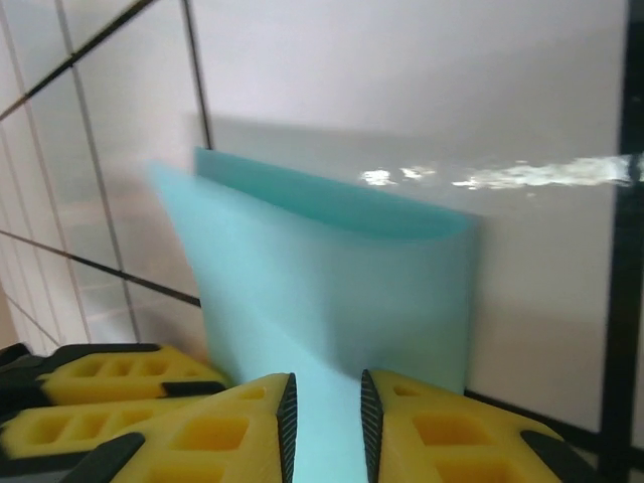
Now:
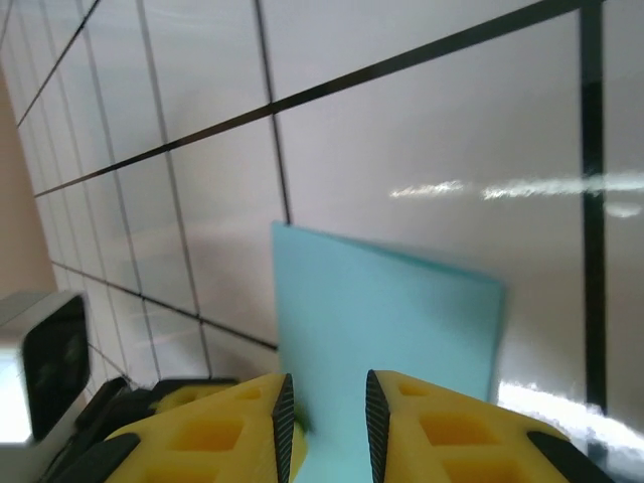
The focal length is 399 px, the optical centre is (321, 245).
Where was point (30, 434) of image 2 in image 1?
out of view
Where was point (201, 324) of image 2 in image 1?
[125, 282]
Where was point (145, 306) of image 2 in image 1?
[70, 265]
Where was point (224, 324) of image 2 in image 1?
[148, 280]
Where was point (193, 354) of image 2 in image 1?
[120, 318]
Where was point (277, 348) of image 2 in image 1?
[200, 302]
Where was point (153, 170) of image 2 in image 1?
[62, 97]
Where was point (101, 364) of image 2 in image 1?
[38, 336]
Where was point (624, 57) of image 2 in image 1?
out of view
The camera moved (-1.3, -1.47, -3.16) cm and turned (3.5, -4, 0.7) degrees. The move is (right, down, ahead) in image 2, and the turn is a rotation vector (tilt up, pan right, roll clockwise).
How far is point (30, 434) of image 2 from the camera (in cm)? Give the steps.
Match in image 1: out of view, so can't triangulate
Depth by eye ~ 13.0 cm
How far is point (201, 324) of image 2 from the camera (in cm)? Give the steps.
Match in image 1: (125, 282)
Lens distortion: small
With the camera's turn undone = (125, 282) rotated by (-3.5, 4, -0.7) degrees = (158, 307)
Parallax in x = 158 - 201 = -43 px
Pixels from centre = 158 - 321 = -163 px
Depth = (focal length * move right - pixels from centre * move ahead) / parallax = (399 * (-1.3) - (-163) * (-3.16)) / (-43) = (-518.7 - 515.08) / (-43) = -1033.78 / (-43) = 24.0 cm
